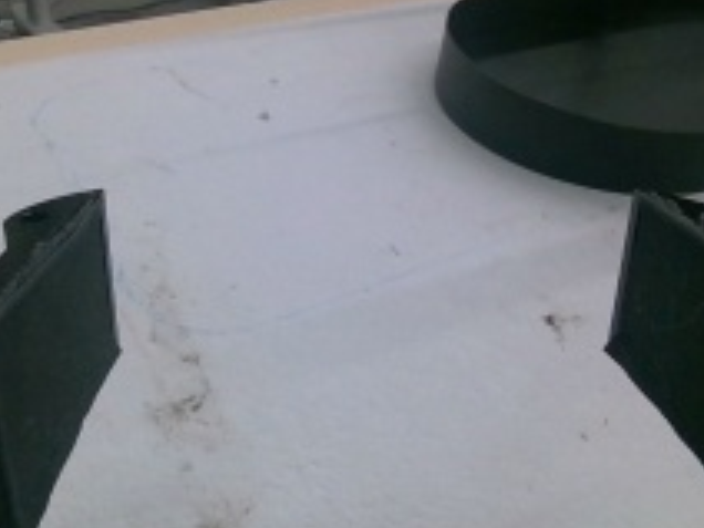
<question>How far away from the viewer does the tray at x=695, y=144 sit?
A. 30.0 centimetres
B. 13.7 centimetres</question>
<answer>A</answer>
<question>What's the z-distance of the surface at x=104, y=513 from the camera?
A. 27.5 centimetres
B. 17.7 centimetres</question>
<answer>B</answer>
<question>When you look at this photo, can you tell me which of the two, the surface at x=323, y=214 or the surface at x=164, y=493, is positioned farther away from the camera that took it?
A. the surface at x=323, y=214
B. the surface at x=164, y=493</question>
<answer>A</answer>
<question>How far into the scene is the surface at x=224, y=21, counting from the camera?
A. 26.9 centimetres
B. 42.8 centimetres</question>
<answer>B</answer>
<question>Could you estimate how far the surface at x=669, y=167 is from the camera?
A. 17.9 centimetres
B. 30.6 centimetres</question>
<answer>B</answer>
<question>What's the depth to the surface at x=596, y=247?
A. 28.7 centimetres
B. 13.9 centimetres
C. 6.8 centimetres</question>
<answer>A</answer>
